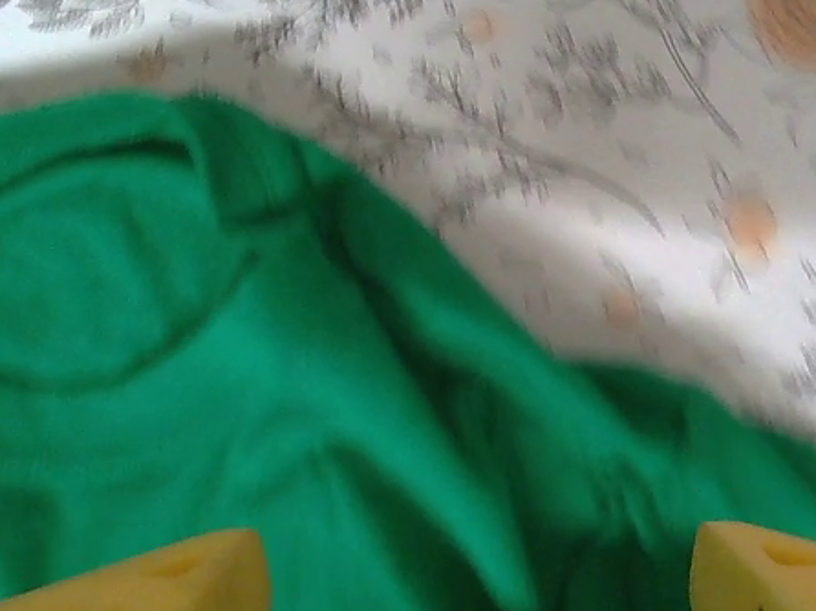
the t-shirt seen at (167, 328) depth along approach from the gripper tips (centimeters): 10.1
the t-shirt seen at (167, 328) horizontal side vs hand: left
